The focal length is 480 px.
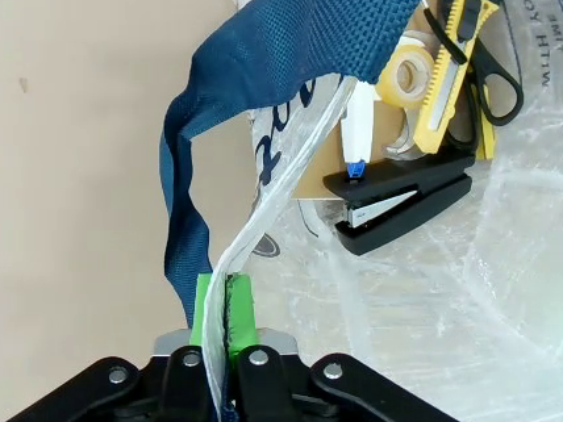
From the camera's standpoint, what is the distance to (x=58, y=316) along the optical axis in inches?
15.23

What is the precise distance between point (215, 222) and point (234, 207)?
20mm

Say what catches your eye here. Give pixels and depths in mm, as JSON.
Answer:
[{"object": "black stapler", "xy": [400, 208], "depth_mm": 337}, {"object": "yellow knife", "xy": [462, 3], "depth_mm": 301}]

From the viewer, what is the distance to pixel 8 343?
39.0 centimetres

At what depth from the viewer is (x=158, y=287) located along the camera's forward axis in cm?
38.7

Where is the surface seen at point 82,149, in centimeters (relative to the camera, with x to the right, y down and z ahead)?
(-15.6, -4.8, 35.1)

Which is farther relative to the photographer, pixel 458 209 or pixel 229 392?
pixel 458 209

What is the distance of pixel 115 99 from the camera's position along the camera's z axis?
344 millimetres

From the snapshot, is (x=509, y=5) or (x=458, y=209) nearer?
(x=509, y=5)

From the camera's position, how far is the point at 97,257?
1.231 ft

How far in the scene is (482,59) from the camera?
0.322 meters

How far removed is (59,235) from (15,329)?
112mm

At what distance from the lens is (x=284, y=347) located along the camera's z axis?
11.9cm

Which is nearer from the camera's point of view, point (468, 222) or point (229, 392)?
point (229, 392)

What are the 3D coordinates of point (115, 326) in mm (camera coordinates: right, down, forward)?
(-145, 103, 394)

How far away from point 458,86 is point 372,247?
0.131 metres

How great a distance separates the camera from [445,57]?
0.312m

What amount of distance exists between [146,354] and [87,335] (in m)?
0.056
